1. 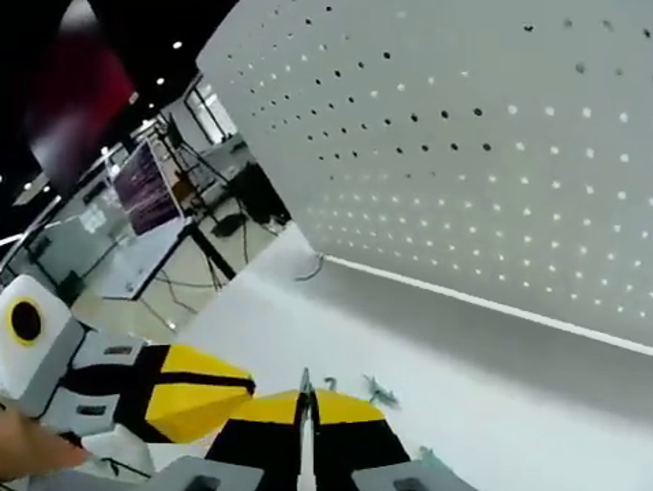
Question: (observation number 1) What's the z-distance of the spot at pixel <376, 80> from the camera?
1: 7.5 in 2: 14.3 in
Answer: 1

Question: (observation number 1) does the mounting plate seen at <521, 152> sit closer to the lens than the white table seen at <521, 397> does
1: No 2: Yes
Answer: 2

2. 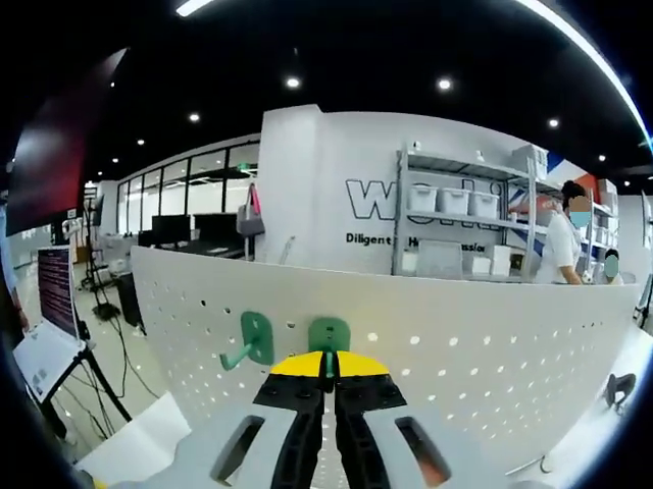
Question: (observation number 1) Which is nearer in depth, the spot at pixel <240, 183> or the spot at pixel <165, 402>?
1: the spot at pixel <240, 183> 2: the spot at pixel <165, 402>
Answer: 2

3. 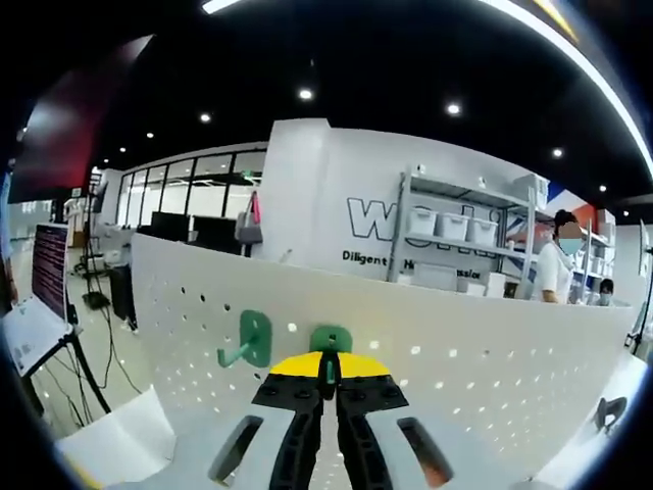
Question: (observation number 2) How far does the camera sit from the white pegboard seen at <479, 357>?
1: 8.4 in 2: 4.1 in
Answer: 2

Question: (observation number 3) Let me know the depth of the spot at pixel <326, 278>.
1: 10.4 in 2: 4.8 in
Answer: 2

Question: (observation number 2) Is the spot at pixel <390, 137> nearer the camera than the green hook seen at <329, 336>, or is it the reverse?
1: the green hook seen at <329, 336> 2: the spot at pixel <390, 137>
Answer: 1

